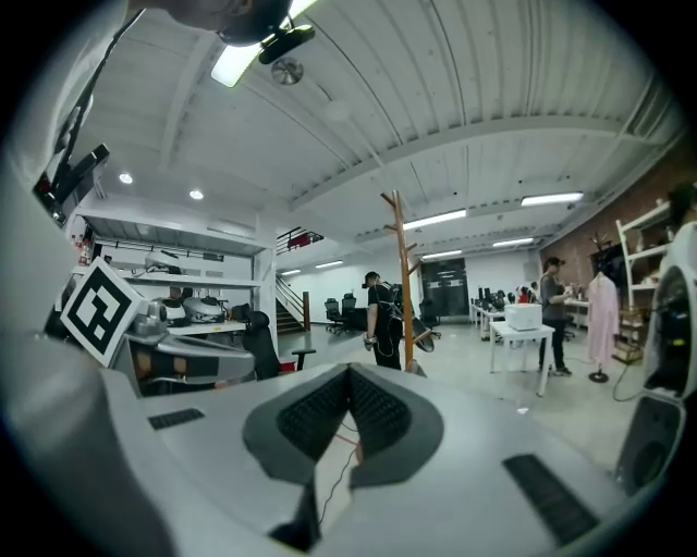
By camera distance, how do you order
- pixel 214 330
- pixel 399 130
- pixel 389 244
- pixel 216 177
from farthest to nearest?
pixel 389 244 → pixel 216 177 → pixel 399 130 → pixel 214 330

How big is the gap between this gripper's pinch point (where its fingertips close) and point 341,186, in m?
2.192

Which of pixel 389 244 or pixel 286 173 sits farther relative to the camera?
pixel 389 244

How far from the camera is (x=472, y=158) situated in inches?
58.57

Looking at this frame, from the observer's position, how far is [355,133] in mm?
1168

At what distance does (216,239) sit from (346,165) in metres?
1.672

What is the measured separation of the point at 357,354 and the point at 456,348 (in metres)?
2.073

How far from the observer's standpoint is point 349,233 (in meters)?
3.758

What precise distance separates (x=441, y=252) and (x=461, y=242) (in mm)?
713

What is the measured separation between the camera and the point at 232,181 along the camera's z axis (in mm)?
1722

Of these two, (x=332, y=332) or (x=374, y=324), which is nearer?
(x=374, y=324)

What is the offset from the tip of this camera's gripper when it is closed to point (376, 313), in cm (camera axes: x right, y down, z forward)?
(27.0, 29.5, 156.8)

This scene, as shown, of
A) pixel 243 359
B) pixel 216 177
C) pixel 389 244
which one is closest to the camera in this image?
pixel 243 359

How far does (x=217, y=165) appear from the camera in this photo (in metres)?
1.420

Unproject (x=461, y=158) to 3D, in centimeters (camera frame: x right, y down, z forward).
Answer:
(137.1, -152.2, 153.1)

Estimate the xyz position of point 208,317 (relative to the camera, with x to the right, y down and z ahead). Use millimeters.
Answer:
(-1343, 347, 1246)

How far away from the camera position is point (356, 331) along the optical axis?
4.593 metres

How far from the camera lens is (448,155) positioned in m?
1.518

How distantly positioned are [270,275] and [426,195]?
2608 millimetres

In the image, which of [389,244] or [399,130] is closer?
[399,130]

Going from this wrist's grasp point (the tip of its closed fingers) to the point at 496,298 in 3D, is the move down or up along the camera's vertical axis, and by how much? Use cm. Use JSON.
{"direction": "down", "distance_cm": 30.8}

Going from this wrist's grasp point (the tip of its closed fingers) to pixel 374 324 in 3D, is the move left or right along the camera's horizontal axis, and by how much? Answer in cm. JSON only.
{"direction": "right", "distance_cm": 24.8}

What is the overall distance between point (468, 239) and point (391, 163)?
399.4cm

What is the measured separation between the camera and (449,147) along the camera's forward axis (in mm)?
1219

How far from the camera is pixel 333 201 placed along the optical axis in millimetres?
2555

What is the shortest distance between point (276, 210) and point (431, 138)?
2226 millimetres

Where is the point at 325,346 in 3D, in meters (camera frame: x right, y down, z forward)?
(-0.577, 1.481, 3.503)
